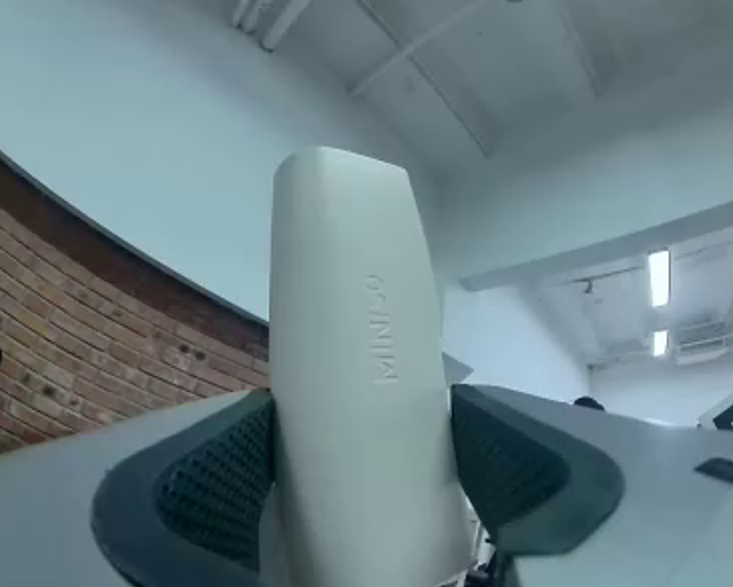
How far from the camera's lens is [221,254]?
43.80 inches

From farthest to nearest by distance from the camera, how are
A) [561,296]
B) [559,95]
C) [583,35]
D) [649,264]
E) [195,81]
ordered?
[561,296] → [649,264] → [559,95] → [583,35] → [195,81]

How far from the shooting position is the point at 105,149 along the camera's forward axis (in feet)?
2.669

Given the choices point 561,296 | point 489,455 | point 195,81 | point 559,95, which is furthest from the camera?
point 561,296

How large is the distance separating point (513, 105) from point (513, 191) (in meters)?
0.714

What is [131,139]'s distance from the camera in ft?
2.891

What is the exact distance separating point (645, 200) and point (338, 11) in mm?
2069

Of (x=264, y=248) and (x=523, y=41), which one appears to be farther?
(x=523, y=41)

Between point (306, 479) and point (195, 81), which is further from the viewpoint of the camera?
point (195, 81)

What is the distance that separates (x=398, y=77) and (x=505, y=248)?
4.390 ft

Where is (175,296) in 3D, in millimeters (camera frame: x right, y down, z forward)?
(-749, 30, 1090)

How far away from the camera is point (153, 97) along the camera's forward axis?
0.936m

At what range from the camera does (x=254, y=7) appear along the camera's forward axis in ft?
3.777

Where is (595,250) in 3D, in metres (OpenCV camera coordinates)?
(1.206, -0.192, 1.367)

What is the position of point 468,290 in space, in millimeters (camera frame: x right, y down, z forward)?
(691, -10, 2001)

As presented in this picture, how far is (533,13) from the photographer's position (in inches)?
48.50

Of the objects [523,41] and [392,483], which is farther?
[523,41]

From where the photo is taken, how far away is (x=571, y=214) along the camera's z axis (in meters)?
1.477

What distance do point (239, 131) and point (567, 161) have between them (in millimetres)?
1908

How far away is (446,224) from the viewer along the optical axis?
2193 millimetres

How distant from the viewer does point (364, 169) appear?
4.17 inches

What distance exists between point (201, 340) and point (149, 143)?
0.807m

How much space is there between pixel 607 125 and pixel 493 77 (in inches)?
33.20
